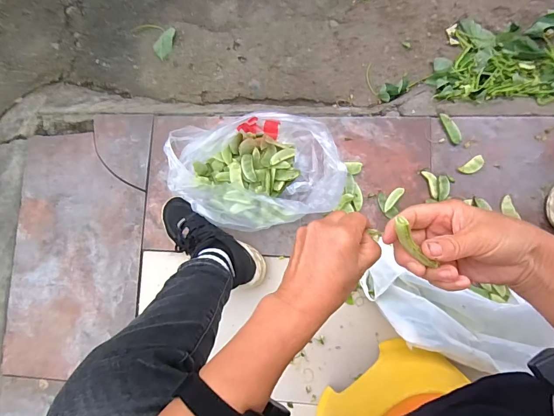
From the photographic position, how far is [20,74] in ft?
2.836

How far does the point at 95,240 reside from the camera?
2.387 feet

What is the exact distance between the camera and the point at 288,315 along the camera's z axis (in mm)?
293

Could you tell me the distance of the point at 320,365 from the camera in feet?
2.195

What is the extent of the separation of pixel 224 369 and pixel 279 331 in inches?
2.03

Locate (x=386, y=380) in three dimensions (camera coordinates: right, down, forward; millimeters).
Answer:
(171, 271, 546)

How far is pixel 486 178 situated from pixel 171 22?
2.656 feet

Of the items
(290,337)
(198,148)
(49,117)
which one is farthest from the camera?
(49,117)

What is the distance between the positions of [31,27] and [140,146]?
1.573ft

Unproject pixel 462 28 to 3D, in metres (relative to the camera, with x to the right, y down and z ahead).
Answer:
(0.429, -0.416, 0.806)

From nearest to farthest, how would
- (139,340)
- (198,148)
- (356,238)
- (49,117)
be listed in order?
(356,238)
(139,340)
(198,148)
(49,117)

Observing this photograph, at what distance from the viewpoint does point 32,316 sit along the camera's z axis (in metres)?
0.694

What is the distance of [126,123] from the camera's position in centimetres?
75.3

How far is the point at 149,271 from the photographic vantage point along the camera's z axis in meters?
0.716

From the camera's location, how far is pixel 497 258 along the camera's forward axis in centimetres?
29.9

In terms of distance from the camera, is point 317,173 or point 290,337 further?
point 317,173

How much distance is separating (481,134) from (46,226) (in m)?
0.912

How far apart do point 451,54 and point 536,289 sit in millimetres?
678

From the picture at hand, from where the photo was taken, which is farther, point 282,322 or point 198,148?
point 198,148

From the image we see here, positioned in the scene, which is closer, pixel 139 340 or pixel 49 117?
pixel 139 340

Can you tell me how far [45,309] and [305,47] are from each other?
2.665 ft

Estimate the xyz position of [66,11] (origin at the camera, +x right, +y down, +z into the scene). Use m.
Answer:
(-0.535, -0.500, 0.886)

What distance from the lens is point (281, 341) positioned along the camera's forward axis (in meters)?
0.280
